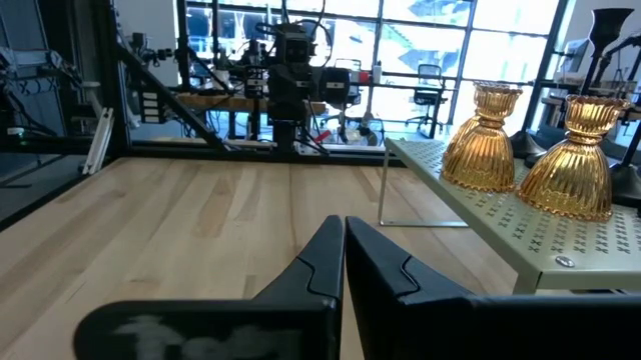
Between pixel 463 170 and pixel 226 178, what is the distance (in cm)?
46.6

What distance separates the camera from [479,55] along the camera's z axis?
347.9 cm

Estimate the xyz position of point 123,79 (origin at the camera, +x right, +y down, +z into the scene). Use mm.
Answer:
(-393, -205, 661)

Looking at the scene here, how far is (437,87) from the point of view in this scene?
3.55 m

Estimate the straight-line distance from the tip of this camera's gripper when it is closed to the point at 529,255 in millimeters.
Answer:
152

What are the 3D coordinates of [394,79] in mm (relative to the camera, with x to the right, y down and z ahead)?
(852, -1098, 3556)

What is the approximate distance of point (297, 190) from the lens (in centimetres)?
61.0

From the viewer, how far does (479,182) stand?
11.53 inches

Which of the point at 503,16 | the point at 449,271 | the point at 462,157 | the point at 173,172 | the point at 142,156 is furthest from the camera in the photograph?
the point at 503,16

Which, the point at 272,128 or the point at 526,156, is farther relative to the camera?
the point at 272,128

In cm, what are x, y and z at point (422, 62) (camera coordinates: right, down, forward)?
(114.1, -126.4, 349.2)

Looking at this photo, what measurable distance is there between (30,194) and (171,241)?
0.30 m

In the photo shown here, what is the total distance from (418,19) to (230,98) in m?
2.59

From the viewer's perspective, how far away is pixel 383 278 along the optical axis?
6.7cm

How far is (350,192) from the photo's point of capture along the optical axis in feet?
2.04

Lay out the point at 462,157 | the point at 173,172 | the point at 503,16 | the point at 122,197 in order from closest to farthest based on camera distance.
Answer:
the point at 462,157 → the point at 122,197 → the point at 173,172 → the point at 503,16

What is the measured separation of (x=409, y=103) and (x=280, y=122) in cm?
318.8

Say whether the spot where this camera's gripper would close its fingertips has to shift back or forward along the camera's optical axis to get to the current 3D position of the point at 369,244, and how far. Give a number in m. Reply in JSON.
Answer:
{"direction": "back", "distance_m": 0.026}

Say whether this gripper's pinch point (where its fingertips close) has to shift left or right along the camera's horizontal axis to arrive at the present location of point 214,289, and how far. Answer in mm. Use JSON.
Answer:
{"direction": "left", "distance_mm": 119}

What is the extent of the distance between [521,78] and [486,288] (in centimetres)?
398.4

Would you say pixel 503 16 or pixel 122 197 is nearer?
pixel 122 197

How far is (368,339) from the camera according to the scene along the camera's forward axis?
81mm

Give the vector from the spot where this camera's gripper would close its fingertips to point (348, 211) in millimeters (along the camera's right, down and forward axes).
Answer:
(42, 34, 432)

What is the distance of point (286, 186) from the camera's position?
62.7 centimetres

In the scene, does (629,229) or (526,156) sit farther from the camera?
(526,156)

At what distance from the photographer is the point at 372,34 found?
11.087ft

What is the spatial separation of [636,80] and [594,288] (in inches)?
115.21
